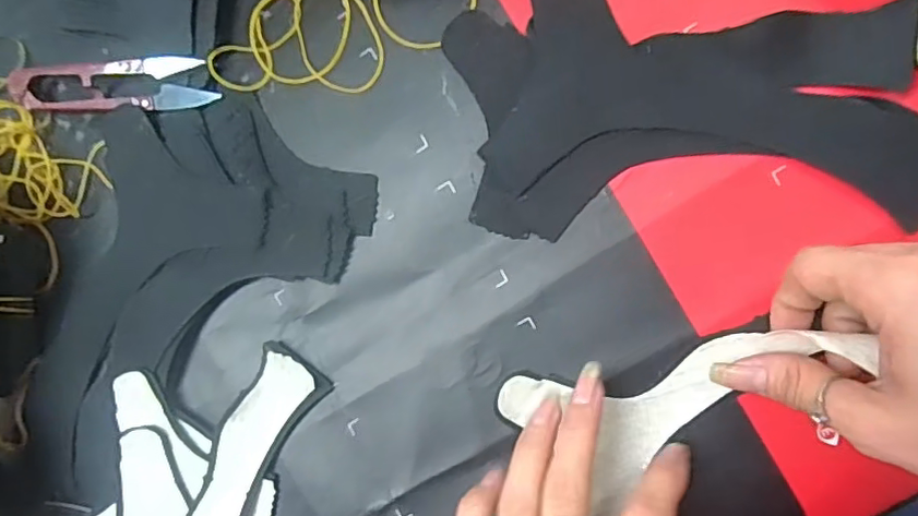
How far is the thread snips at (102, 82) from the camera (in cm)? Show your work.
Endpoints: (9, 96), (219, 92)
Real size ≈ 9.8 cm
Size in pixels = √((219 - 9)² + (96 - 92)²) = 210 px
Focal length ≈ 630 px
Distance = focal length × real size / size in pixels = 630 × 9.8 / 210 = 29.4 cm
